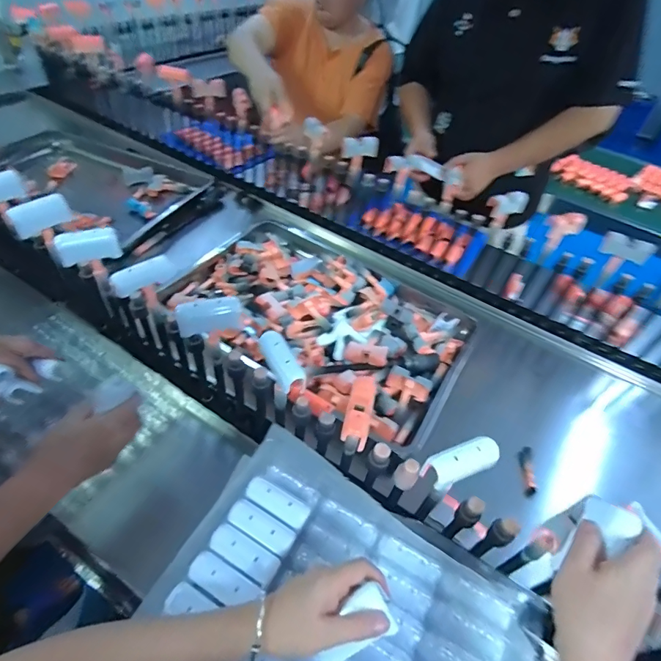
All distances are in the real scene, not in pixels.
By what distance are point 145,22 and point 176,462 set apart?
165.3cm

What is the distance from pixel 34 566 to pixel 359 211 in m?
1.236

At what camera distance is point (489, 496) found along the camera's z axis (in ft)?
3.227

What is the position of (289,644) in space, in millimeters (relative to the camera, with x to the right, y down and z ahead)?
(-34, 259, 343)

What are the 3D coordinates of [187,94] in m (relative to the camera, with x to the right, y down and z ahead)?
(-0.396, -0.655, 1.155)

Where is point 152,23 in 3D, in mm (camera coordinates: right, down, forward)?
(-671, -1156, 1561)

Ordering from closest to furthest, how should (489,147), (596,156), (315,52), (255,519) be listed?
(255,519) < (489,147) < (315,52) < (596,156)

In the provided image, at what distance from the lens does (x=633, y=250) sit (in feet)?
2.467

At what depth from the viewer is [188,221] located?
3.509 feet

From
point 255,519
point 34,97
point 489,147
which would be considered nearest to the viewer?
point 255,519

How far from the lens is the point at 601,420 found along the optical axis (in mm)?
962

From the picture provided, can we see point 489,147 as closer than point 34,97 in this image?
Yes

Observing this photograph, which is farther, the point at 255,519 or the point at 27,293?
the point at 27,293

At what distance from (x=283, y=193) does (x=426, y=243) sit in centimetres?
42.1

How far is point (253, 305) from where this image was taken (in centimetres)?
86.7

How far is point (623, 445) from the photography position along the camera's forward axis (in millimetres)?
949

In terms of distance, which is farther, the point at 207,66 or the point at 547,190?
the point at 207,66

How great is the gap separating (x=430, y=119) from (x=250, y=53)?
496 mm

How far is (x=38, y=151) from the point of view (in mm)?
1207

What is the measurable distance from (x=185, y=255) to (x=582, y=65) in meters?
1.034

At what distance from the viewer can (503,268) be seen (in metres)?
0.939

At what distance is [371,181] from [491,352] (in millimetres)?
523

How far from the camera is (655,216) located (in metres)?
1.576
